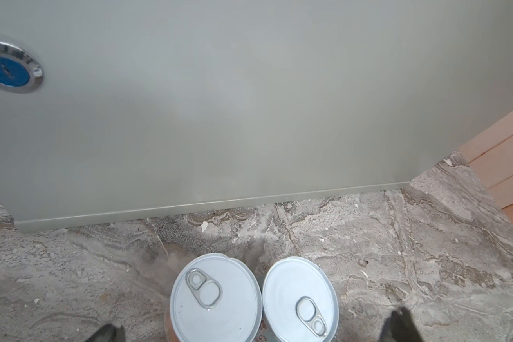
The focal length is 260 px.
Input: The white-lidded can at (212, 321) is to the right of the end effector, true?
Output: No
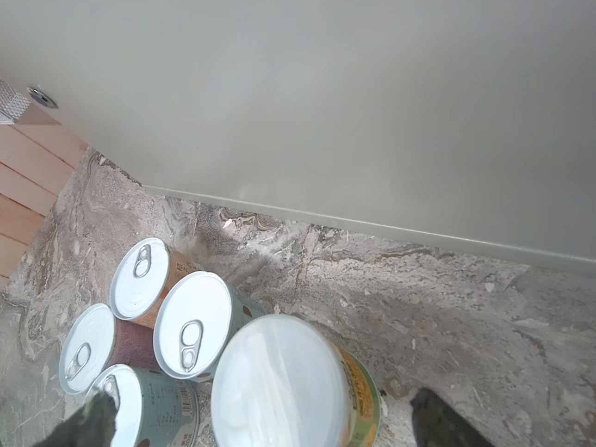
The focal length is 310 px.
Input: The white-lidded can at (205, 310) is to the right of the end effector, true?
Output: No
